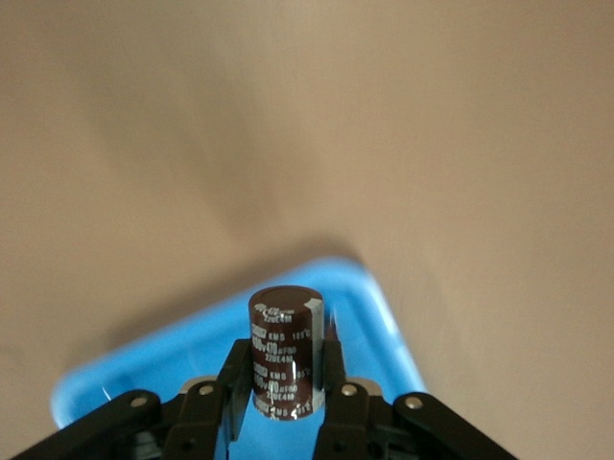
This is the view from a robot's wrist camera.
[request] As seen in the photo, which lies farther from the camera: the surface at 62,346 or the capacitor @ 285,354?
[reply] surface at 62,346
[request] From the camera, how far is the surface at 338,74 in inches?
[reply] 9.9
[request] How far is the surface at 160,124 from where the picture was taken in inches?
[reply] 10.3
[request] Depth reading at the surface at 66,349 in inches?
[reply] 11.8
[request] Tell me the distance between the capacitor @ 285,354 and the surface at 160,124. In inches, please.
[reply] 7.9
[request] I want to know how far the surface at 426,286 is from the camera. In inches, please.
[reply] 11.0
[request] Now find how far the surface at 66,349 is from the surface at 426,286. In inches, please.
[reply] 11.4
